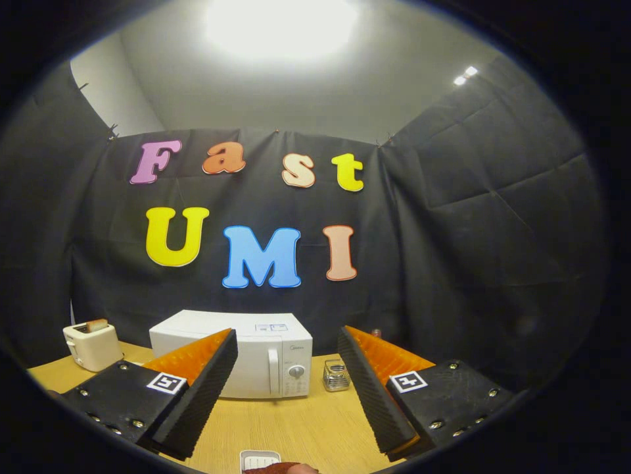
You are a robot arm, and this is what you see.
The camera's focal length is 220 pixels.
**Depth of the surface at (213, 205) from the viewer? I need it in inches.**
34.7 in

**how far apart the surface at (213, 205) and the surface at (411, 185)
I need it in inches.**
36.2 in

**Tell me: the surface at (445, 315) or the surface at (411, 185), which is nearer the camera?**
the surface at (445, 315)

**How far is the surface at (141, 373) from me, looking through this camera? I need it in inches.**
2.0 in

